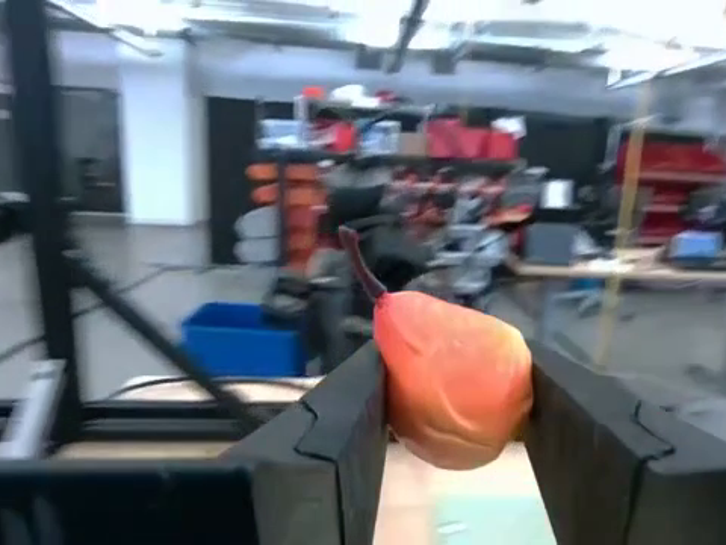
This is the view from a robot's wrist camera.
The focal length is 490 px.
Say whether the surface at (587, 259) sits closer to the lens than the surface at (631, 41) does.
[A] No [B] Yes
[B] Yes
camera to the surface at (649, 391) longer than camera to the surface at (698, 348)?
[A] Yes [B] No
[B] No
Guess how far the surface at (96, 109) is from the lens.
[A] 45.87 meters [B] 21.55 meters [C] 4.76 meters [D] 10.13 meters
[C] 4.76 meters
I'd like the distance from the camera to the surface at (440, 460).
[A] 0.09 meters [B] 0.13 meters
[A] 0.09 meters
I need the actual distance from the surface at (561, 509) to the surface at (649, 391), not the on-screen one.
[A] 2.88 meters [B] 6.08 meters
[A] 2.88 meters
